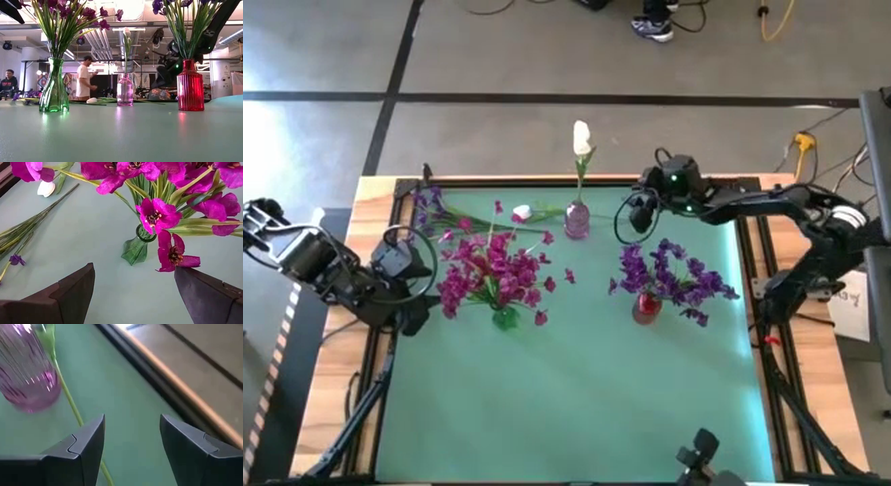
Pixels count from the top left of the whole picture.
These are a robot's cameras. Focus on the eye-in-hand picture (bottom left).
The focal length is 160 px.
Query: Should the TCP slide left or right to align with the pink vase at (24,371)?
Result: left
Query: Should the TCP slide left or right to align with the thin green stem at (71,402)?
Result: left
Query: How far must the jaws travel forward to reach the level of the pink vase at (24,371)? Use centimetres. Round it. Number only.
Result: 6
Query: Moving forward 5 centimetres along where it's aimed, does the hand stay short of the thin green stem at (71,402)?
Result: Yep.
